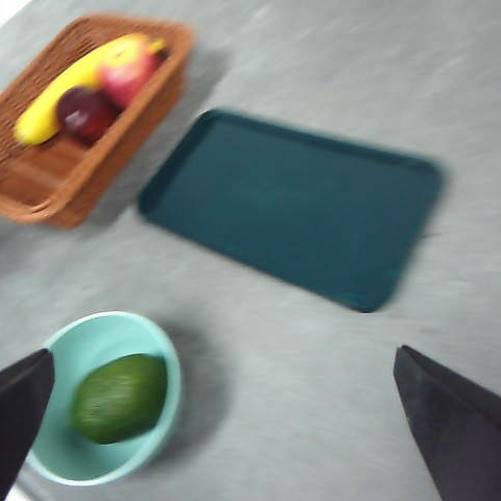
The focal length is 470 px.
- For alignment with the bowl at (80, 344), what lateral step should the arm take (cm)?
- The off-center distance of the bowl at (80, 344) from the gripper centerline is 11.4 centimeters left.
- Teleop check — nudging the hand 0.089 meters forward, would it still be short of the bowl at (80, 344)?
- yes
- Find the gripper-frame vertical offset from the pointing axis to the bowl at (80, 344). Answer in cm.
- The TCP, moving up or down in the tool frame to center on the bowl at (80, 344), needs to go 13.4 centimeters down.
